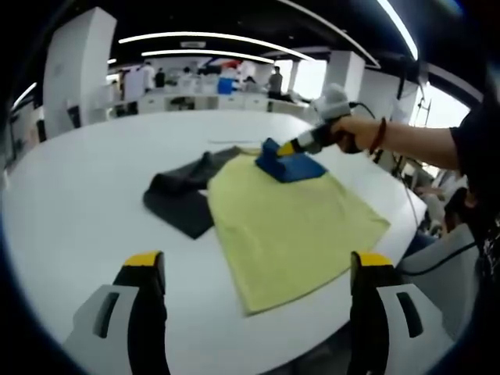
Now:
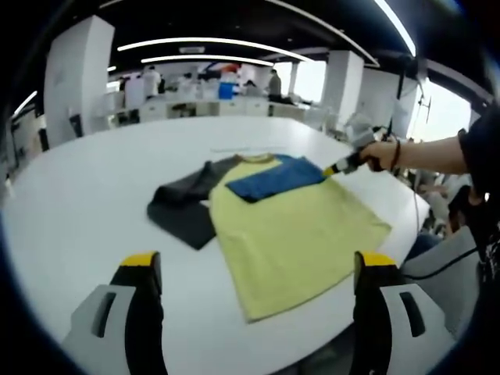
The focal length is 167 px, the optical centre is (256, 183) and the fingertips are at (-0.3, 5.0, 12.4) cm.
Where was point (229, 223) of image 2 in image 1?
[228, 213]
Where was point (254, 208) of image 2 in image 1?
[253, 199]
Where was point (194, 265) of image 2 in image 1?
[192, 255]
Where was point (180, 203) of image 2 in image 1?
[177, 191]
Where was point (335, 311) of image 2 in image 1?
[333, 307]
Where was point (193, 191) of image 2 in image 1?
[191, 179]
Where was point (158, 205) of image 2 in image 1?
[154, 192]
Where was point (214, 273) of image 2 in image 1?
[212, 263]
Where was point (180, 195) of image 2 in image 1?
[177, 183]
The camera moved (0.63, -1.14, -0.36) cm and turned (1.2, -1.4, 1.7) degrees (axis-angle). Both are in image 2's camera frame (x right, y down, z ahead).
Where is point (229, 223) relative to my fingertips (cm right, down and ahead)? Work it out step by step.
In image 1: (228, 213)
Lens distortion: small
Corrected for the turn = (228, 213) rotated by (-1.2, 1.4, -1.7) degrees = (233, 217)
Disparity in y = 217 − 223 = -6 px, too small to triangulate
Estimated depth ≈ 28.5 cm
Right of the camera = (x − centre x) × depth ÷ focal length = (229 − 256) × 28.5 ÷ 167 = -4.6 cm
Down from the camera = (y − centre y) × depth ÷ focal length = (223 − 183) × 28.5 ÷ 167 = 6.8 cm
Offset = (right, down, depth) − fingertips = (-4.6, 6.8, 28.5) − (-0.3, 5.0, 12.4) = (-4.3, 1.8, 16.1) cm
Would closing now pinch that exact spot? no
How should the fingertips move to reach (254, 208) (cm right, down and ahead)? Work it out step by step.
In image 1: (253, 199)
Lens distortion: small
Corrected for the turn = (253, 199) rotated by (-1.2, 1.4, -1.7) degrees = (258, 203)
Disparity in y = 203 − 208 = -5 px, too small to triangulate
Estimated depth ≈ 32.7 cm
Right of the camera = (x − centre x) × depth ÷ focal length = (254 − 256) × 32.7 ÷ 167 = -0.4 cm
Down from the camera = (y − centre y) × depth ÷ focal length = (208 − 183) × 32.7 ÷ 167 = 4.9 cm
Offset = (right, down, depth) − fingertips = (-0.4, 4.9, 32.7) − (-0.3, 5.0, 12.4) = (-0.1, -0.1, 20.3) cm
Would closing now pinch that exact spot? no
